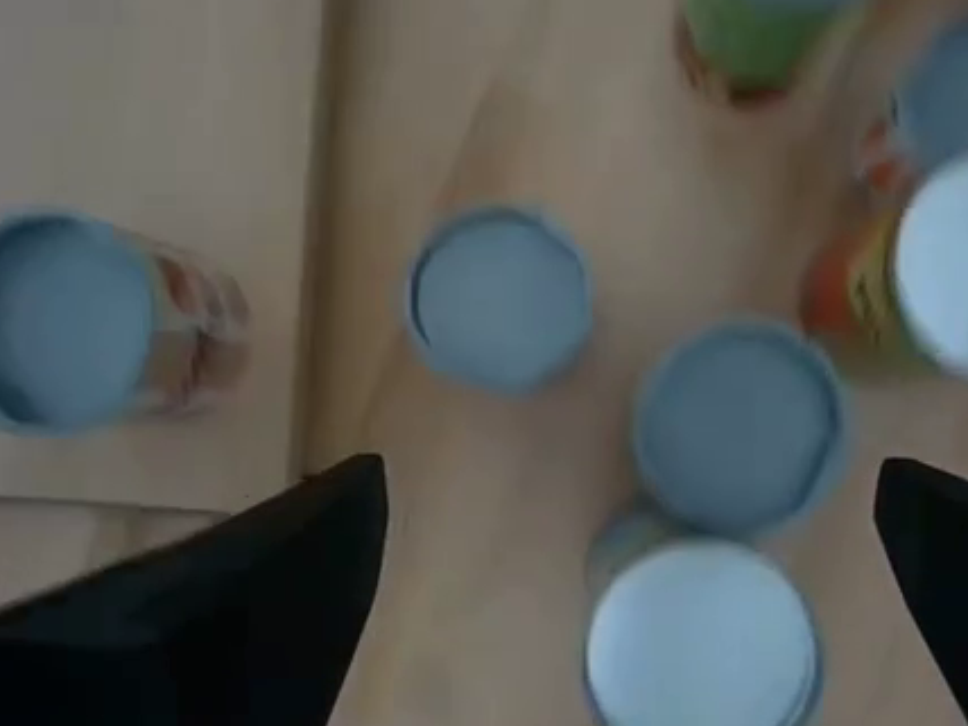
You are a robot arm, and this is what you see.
How far would my fingertips travel in a straight line to get to the white-topped can located at (704,650)? Use cm. A rough figure will do.

About 12 centimeters.

left or right of the jaws: the grey-topped can located at (740,426)

It's right for the grey-topped can located at (740,426).

Tell me whether the jaws would still fall short of the grey-topped can located at (740,426) once pushed 20 centimeters along their axis.

no

